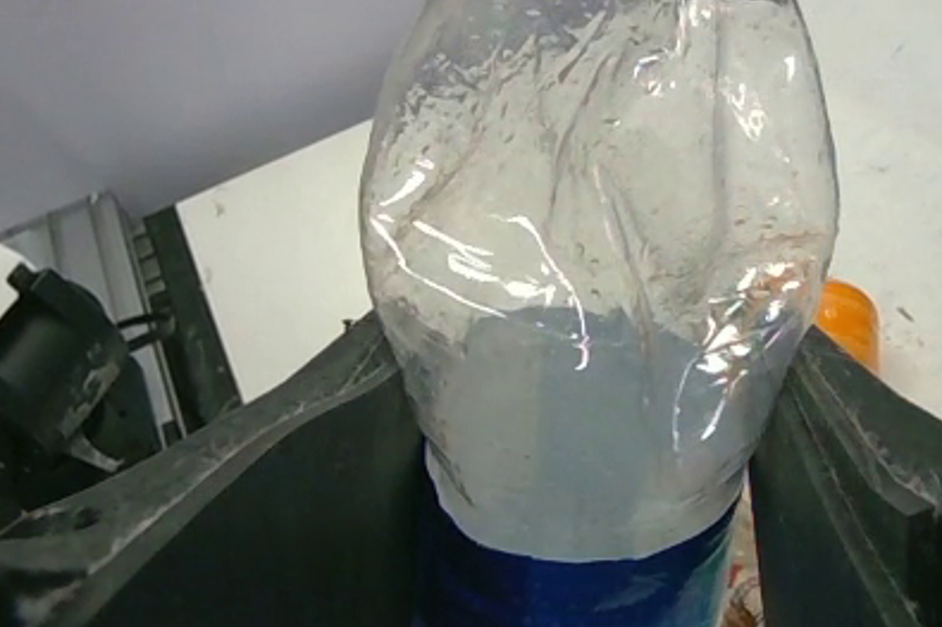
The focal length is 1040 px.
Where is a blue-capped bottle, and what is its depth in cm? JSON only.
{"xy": [599, 170], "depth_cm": 10.7}
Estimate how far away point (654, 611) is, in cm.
12.1
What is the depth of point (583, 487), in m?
0.112
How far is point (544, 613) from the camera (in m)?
0.117
